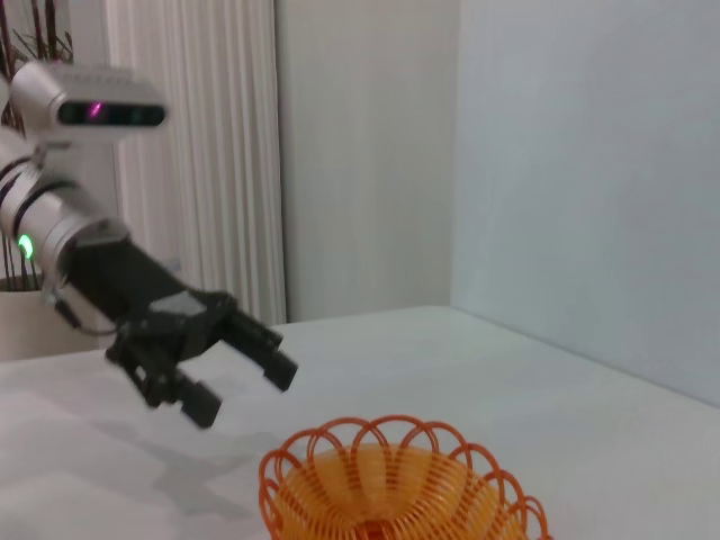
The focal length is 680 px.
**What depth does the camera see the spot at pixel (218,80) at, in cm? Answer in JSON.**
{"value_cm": 167.6}

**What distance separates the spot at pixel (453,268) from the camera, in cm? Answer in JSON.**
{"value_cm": 84.6}

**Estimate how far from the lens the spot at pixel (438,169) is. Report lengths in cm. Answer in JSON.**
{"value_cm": 115.8}

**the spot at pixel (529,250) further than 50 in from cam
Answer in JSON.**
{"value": false}

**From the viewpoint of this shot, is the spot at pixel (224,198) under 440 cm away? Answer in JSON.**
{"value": true}

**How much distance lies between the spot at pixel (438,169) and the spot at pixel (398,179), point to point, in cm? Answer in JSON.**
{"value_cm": 13.7}

